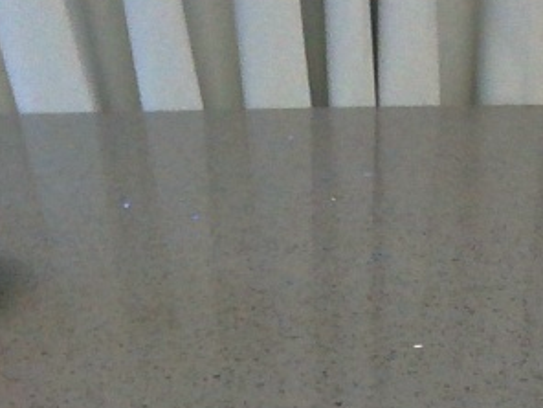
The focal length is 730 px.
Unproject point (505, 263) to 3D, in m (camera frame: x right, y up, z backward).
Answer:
(0.135, -0.034, -0.410)

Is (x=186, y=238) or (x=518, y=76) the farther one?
(x=518, y=76)

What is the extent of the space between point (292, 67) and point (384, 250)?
1.128 feet

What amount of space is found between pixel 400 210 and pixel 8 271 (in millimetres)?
247

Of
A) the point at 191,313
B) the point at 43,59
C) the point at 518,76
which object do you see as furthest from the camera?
the point at 43,59

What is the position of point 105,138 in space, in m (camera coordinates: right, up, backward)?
(-0.143, 0.055, -0.680)

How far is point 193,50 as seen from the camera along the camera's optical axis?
761 mm

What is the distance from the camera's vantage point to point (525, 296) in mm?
373

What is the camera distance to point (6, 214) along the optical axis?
53.6cm

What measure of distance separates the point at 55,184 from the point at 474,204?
1.026 feet

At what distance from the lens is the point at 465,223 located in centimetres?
46.6

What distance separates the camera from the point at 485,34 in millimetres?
721

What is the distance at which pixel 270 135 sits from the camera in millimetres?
662

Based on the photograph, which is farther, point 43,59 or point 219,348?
point 43,59

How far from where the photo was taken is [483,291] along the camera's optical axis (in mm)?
382

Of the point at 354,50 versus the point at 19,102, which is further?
the point at 19,102

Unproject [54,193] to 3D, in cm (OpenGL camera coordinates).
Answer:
(-15.7, 0.5, -56.6)

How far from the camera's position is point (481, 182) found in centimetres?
52.9

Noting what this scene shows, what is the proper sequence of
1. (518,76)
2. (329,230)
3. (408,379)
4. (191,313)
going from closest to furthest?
(408,379), (191,313), (329,230), (518,76)

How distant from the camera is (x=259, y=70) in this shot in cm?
74.4

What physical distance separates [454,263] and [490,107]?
12.87 inches

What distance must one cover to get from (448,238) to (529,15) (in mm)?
340

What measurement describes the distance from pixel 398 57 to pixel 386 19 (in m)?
0.038
